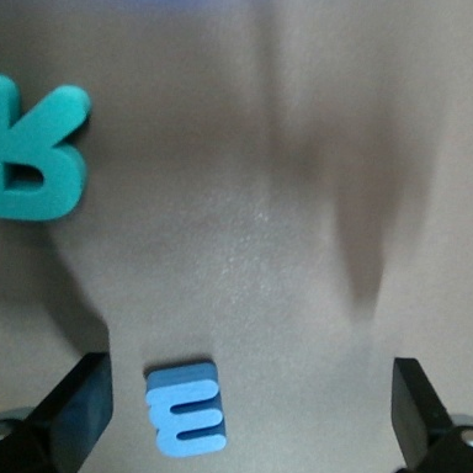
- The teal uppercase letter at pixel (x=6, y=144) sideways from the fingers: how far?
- About 5.4 cm left, I think.
